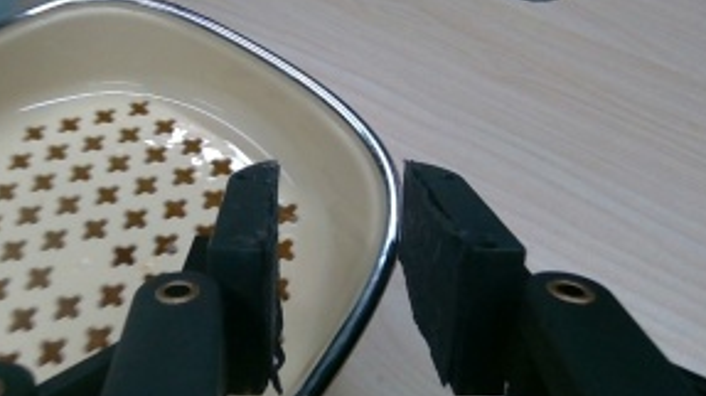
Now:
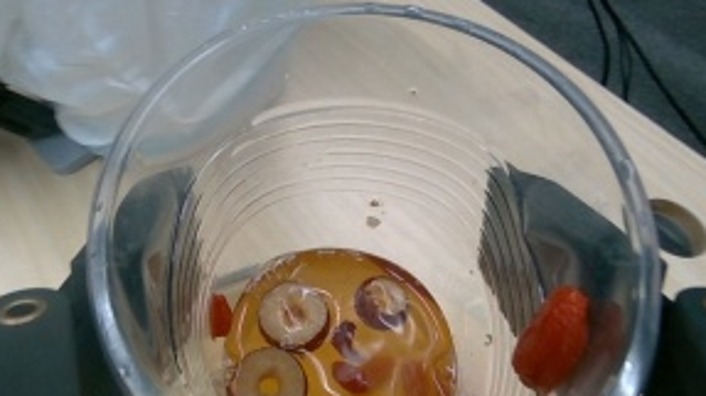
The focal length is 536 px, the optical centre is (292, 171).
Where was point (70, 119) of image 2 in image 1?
out of view
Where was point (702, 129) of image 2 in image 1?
out of view
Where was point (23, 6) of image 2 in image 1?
out of view
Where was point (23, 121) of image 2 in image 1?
out of view
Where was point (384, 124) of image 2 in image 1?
out of view
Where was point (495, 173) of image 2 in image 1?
out of view
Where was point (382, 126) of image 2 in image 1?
out of view
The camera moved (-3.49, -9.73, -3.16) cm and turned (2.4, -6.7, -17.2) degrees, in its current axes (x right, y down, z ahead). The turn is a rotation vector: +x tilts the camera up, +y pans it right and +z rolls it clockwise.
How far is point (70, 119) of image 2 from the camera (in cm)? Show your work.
Match in image 1: out of view, so can't triangulate
Estimated depth ≈ 33.6 cm
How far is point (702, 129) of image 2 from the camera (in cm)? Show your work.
Match in image 1: out of view, so can't triangulate
Estimated depth ≈ 131.7 cm
